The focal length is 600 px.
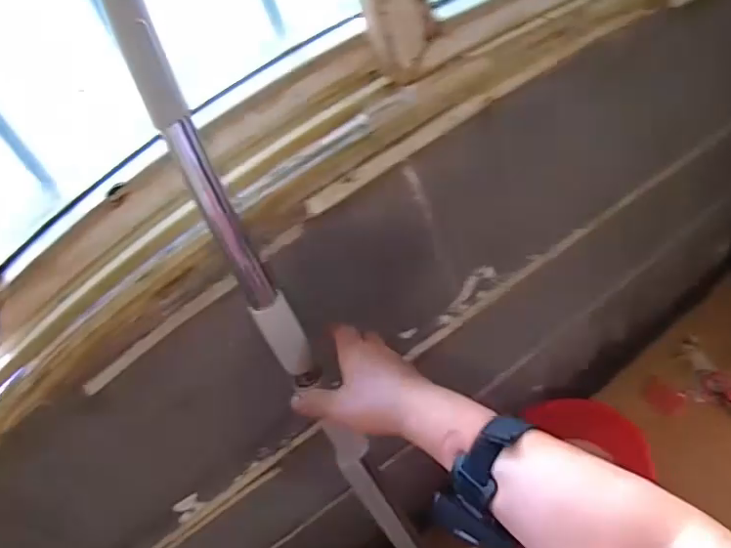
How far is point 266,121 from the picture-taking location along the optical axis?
1.612 ft

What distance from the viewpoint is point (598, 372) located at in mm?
1177

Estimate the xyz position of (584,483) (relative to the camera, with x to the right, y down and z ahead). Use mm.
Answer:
(122, 120, 310)

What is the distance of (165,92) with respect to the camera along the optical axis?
375 mm

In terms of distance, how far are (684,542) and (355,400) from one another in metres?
0.26

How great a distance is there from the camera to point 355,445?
1.987 ft

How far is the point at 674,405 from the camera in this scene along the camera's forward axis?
45.46 inches

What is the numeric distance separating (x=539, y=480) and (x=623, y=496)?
0.175 ft

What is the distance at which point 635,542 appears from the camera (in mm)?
274

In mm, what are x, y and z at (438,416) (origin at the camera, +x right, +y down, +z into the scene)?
(48, 97, 397)

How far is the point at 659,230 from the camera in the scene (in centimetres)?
91.3

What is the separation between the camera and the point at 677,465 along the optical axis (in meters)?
1.09

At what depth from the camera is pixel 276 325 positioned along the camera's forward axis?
0.50 metres

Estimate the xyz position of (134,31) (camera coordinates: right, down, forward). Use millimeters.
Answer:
(-153, -153, 341)
